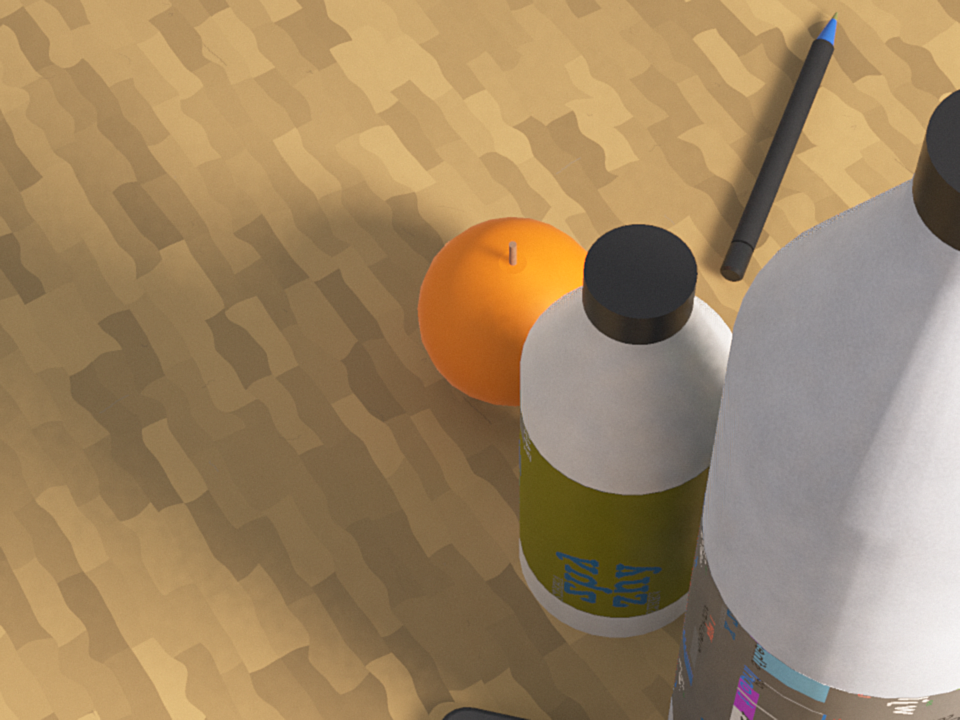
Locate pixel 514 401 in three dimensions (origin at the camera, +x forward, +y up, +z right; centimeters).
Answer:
(69.1, -1.4, 1.1)

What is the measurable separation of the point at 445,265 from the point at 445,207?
0.08m

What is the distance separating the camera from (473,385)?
0.69 m

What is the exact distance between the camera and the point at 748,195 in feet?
2.50

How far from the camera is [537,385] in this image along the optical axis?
1.908 feet

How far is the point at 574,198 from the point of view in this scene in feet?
2.50

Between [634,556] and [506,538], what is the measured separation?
0.08 m

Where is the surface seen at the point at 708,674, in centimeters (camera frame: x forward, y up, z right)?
(54.6, -8.2, 6.0)

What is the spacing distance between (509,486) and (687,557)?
0.277 ft

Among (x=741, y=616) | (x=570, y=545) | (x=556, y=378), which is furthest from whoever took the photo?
(x=570, y=545)

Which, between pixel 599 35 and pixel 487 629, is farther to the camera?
pixel 599 35

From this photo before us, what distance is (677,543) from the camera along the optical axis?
24.52 inches

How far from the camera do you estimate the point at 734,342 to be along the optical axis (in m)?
0.45

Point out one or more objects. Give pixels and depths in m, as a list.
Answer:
- pen (779, 155): 0.760 m

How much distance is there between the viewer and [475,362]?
0.68 meters

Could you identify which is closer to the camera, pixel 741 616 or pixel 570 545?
pixel 741 616

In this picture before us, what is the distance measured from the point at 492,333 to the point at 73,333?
159mm

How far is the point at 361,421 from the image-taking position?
0.71 metres
